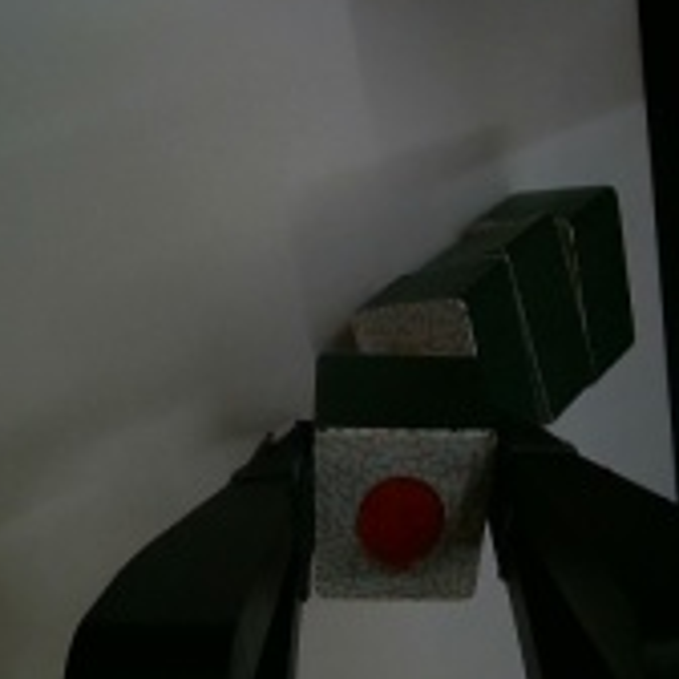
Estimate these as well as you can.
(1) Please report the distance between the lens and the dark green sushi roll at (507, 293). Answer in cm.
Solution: 16.8 cm
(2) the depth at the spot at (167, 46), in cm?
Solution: 16.7 cm
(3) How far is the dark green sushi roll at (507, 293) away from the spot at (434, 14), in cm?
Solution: 7.2 cm
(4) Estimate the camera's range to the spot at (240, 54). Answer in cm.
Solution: 17.4 cm
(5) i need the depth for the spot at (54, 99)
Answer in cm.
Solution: 15.9 cm
